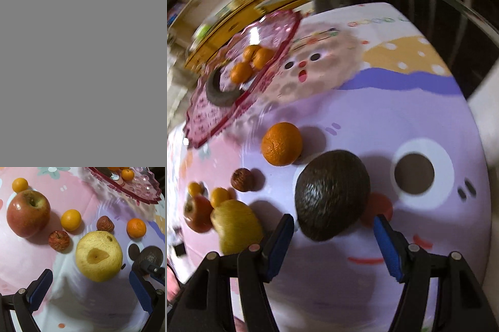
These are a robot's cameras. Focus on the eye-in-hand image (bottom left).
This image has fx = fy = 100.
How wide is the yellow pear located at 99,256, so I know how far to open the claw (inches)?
~2.4 inches
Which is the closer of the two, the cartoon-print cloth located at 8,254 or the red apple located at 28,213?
the red apple
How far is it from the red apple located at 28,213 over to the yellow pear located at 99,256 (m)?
~0.100 metres
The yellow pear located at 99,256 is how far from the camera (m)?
~0.126 metres
